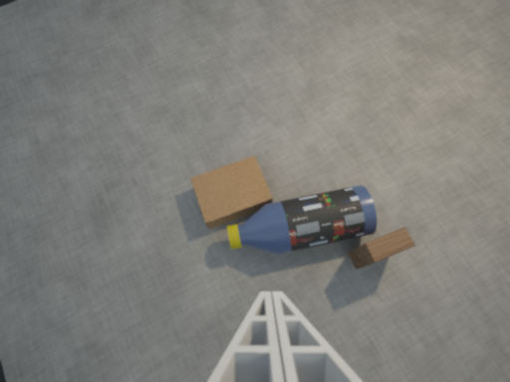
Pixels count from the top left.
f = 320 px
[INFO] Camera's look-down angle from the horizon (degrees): 71°
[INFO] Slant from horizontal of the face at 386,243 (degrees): 0°
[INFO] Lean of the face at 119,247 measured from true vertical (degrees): 90°
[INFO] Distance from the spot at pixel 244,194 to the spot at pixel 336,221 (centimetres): 12 cm
